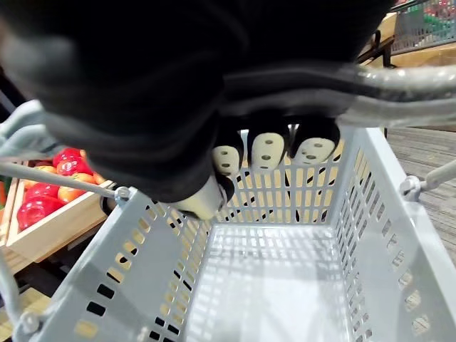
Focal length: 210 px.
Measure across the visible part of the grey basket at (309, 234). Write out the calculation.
Physical span ≈ 24.9 cm
Opposite edges: (96, 234), (437, 234)
Span in the image = 437 − 96 = 341 px
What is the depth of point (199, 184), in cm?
8.2
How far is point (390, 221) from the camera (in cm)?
15.8
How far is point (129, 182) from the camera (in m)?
0.07
